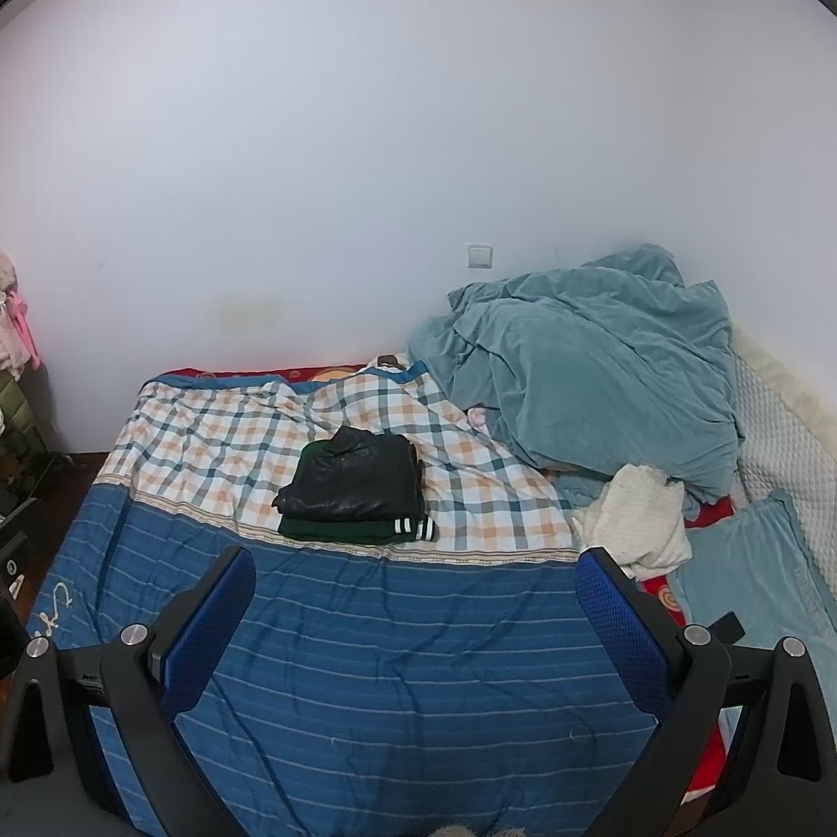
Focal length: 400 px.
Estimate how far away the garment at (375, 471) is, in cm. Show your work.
Real size ≈ 27.5 cm
Edges: (295, 475), (420, 470)
Size in pixels = √((420 - 295)² + (475 - 470)²) = 125 px
Depth = focal length · real size / size in pixels = 400 · 27.5 / 125 = 88.0 cm
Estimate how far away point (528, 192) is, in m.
1.01
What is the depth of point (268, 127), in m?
0.82
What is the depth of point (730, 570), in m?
0.65
